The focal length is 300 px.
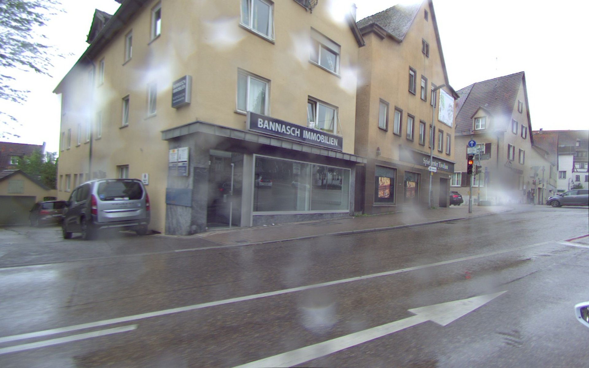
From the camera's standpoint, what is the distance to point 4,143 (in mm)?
48336

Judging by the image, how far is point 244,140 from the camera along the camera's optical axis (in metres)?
10.2

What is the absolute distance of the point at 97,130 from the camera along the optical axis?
55.6ft

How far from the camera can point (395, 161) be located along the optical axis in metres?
18.4

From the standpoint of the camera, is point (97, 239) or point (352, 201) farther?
point (352, 201)

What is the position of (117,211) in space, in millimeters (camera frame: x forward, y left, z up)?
(9274, 5516, -753)

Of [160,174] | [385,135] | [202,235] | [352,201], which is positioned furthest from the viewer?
[385,135]

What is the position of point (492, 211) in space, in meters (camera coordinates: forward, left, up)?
(16.98, -11.00, -1.35)

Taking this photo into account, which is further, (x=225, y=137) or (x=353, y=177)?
(x=353, y=177)

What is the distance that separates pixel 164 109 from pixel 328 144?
21.1 ft

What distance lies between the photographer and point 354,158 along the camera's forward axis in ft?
46.0

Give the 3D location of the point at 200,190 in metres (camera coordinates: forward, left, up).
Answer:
(9.09, 2.90, -0.13)

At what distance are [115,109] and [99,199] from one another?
6948 millimetres

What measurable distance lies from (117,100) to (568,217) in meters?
21.2

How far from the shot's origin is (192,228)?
8920 millimetres

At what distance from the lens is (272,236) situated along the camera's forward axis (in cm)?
808

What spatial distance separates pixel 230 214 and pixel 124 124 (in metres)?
6.76

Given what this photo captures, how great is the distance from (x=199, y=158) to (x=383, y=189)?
1177 cm

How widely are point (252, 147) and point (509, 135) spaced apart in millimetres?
37015

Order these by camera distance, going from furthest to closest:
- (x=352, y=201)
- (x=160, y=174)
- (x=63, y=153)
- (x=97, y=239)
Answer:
1. (x=63, y=153)
2. (x=352, y=201)
3. (x=160, y=174)
4. (x=97, y=239)

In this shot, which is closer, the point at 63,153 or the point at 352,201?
the point at 352,201

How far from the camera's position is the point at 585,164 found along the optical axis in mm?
78069

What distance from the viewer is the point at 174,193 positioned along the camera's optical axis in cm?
974
